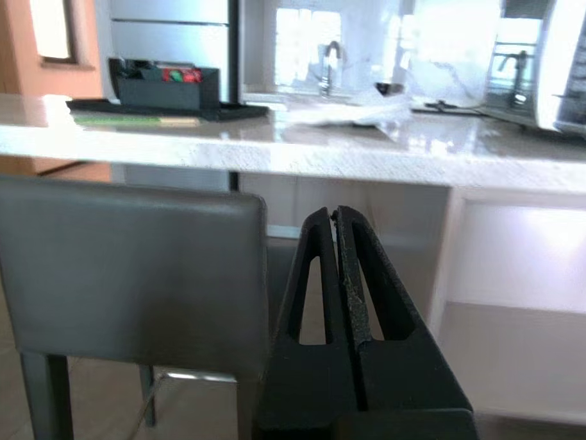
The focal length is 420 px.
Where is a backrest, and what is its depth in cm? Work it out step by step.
Position in the image: (134, 267)
Endpoints: (0, 265), (264, 286)
Apparent span = sqrt((264 - 0)^2 + (286 - 265)^2) = 265 px
Real span ≈ 36.1 cm
Depth = focal length * real span / apparent span = 420 * 36.1 / 265 = 57.2 cm
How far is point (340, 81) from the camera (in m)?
2.718
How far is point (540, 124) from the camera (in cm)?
67.8
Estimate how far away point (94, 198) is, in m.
0.501
